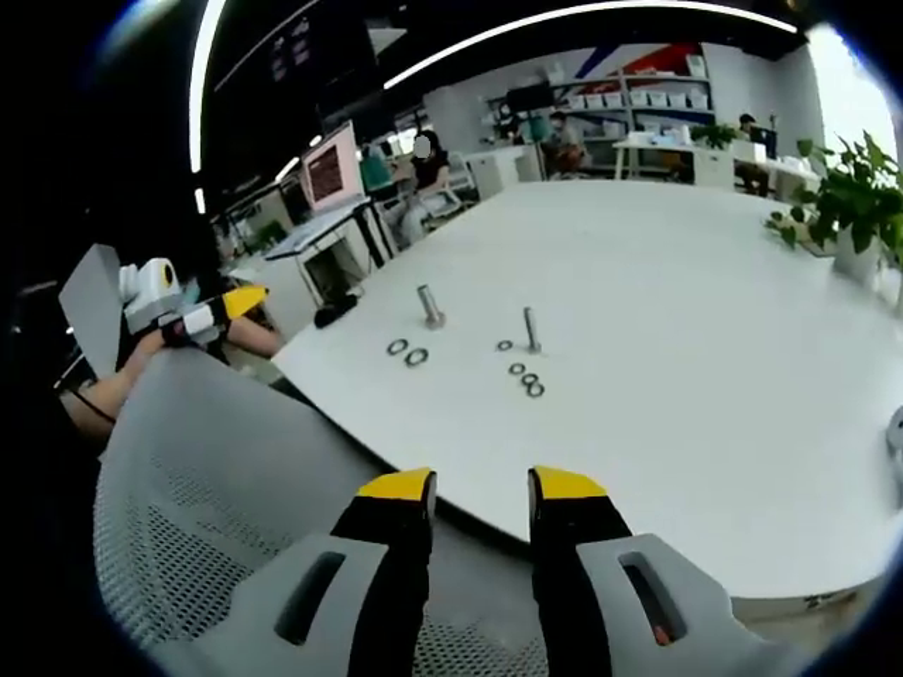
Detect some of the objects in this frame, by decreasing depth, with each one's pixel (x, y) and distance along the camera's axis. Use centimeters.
white desk: [494, 171], 320.6 cm
computer monitor: [330, 177], 78.0 cm
metal bolt: [435, 319], 45.2 cm
metal washer: [416, 357], 41.3 cm
metal bolt: [534, 346], 35.1 cm

